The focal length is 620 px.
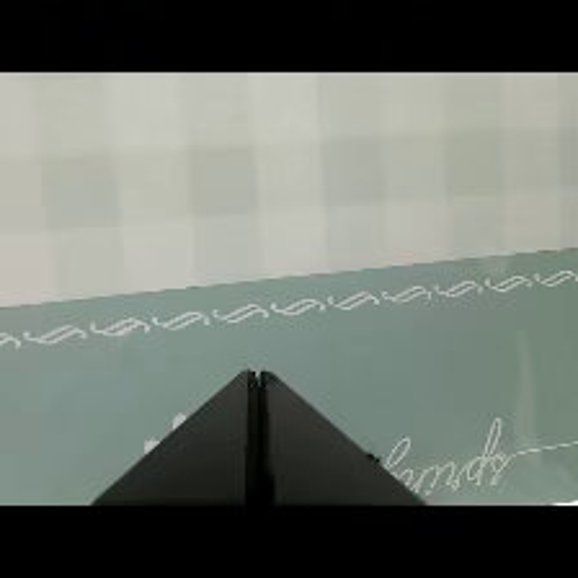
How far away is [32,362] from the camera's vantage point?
342mm

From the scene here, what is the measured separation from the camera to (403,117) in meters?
0.372

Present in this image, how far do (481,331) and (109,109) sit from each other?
0.857ft

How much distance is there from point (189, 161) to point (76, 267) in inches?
3.40

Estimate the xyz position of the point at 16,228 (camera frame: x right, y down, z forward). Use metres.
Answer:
(-0.136, -0.038, 0.333)

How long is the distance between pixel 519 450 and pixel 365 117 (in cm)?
23.9

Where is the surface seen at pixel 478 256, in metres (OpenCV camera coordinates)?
(0.132, -0.027, 0.391)

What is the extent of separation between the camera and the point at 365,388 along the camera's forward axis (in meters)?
0.384

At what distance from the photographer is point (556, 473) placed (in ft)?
1.368

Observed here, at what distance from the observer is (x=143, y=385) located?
0.356 m

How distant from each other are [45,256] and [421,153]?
8.97 inches

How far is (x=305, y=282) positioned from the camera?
0.370 m

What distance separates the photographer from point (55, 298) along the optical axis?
34.1 centimetres

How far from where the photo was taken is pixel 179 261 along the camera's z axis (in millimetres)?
353

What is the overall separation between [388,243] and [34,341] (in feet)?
0.698

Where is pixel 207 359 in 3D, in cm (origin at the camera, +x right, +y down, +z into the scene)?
(-3.6, 3.6, 36.2)

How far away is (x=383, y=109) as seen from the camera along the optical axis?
0.369 meters

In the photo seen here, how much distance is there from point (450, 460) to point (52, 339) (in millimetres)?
257
